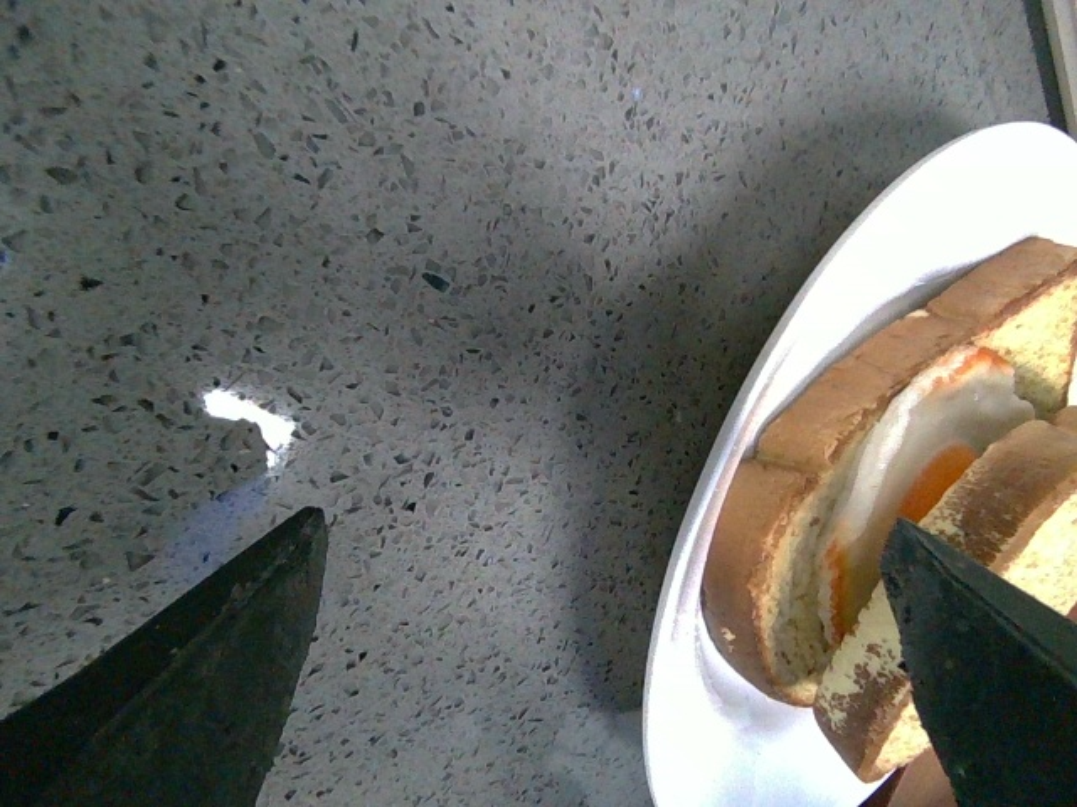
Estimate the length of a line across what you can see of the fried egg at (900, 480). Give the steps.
Actual size ≈ 7.8 cm
Endpoints: (816, 579), (1004, 360)
Apparent size = sqrt((1004 - 816)^2 + (579 - 360)^2) = 289 px
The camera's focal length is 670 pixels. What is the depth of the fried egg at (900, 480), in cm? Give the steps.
Distance = focal length * actual size / apparent size = 670 * 7.8 / 289 = 18.1 cm
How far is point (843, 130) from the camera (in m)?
0.166
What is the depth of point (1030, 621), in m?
0.076
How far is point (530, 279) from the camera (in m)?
0.126
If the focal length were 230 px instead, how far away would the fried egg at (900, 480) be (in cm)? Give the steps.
Distance = focal length * actual size / apparent size = 230 * 7.8 / 289 = 6.2 cm
